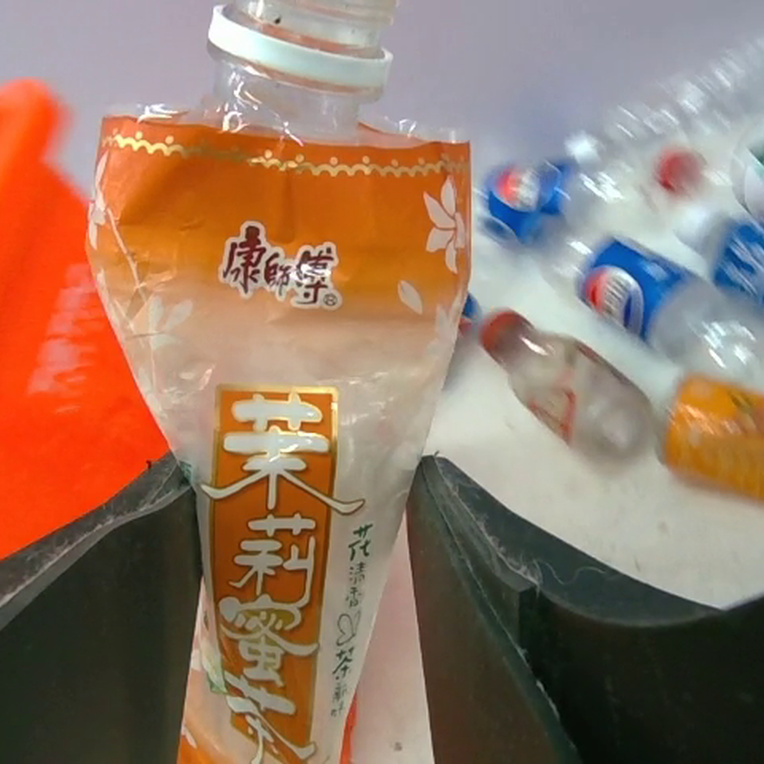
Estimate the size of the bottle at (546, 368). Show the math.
Physical size: about 15.4 cm
Edges: (485, 319), (646, 450)
Apparent size = sqrt((646 - 485)^2 + (450 - 319)^2) = 208 px
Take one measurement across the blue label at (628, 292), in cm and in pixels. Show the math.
Physical size: about 5.1 cm
Edges: (612, 320), (650, 255)
Apparent size = sqrt((650 - 612)^2 + (320 - 255)^2) = 75 px
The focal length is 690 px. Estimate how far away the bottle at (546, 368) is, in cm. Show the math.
Distance from the camera = focal length * physical size / apparent size = 690 * 15.4 / 208 = 51.1 cm
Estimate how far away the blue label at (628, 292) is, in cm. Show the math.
Distance from the camera = focal length * physical size / apparent size = 690 * 5.1 / 75 = 46.9 cm
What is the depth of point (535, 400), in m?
0.515
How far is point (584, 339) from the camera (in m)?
0.543
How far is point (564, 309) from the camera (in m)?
0.570
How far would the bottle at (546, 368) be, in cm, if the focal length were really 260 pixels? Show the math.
Distance from the camera = focal length * physical size / apparent size = 260 * 15.4 / 208 = 19.2 cm
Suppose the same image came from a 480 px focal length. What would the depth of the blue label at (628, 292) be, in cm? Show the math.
Distance from the camera = focal length * physical size / apparent size = 480 * 5.1 / 75 = 32.6 cm
